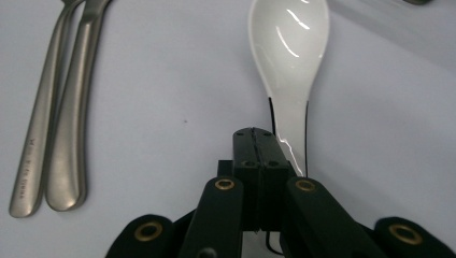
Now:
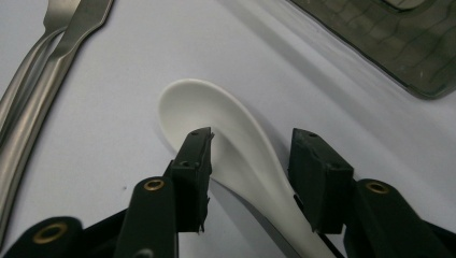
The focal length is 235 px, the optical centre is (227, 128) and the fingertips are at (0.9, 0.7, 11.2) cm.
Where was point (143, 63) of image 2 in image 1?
[171, 17]
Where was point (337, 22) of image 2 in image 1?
out of view
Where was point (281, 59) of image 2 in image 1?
out of view
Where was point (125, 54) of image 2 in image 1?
[150, 11]
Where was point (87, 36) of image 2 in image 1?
[108, 2]
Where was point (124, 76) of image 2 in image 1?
[156, 30]
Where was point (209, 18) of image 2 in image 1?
out of view
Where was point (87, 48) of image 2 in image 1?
[111, 14]
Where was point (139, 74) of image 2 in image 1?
[170, 26]
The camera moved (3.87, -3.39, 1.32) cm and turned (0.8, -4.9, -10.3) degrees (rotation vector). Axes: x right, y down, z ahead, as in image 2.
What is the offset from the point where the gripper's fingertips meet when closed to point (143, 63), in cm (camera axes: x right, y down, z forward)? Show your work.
Match in image 1: (171, 17)
Lens distortion: small
Corrected for the turn = (171, 17) rotated by (-0.8, 4.9, 10.3) degrees = (212, 16)
Disparity in x = 212 - 143 = 69 px
Pixels from centre = 212 - 227 = -15 px
Depth = (focal length * move right - pixels from centre * move ahead) / disparity = (235 * 3.87 - (-15) * 1.32) / 69 = (909.45 - (-19.8)) / 69 = 929.25 / 69 = 13.5 cm
Right of the camera = (x - centre x) * depth / focal length = (143 - 227) * 13.5 / 235 = -4.8 cm
Down from the camera = (y - centre y) * depth / focal length = (63 - 128) * 13.5 / 235 = -3.7 cm
From the fingertips = (right, down, depth) - fingertips = (-4.8, -3.7, 13.5) - (0.9, 0.7, 11.2) = (-5.7, -4.4, 2.3) cm
Between the fingers? no
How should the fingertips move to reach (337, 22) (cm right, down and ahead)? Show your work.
Match in image 1: out of view, so can't triangulate
Depth by eye ≈ 12.2 cm
Right of the camera = (x - centre x) * depth / focal length = (337 - 227) * 12.2 / 235 = 5.7 cm
Down from the camera = (y - centre y) * depth / focal length = (22 - 128) * 12.2 / 235 = -5.5 cm
From the fingertips = (right, down, depth) - fingertips = (5.7, -5.5, 12.2) - (0.9, 0.7, 11.2) = (4.8, -6.2, 1.0) cm
Between the fingers? no
